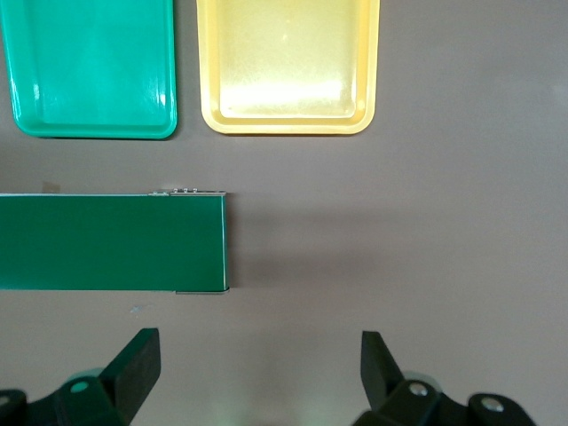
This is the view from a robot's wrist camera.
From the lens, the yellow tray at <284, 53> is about 53 cm away.
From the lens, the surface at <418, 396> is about 10 cm away.
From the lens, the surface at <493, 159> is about 56 cm away.
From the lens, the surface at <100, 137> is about 54 cm away.
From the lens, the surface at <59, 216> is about 51 cm away.
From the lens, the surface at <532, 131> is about 55 cm away.
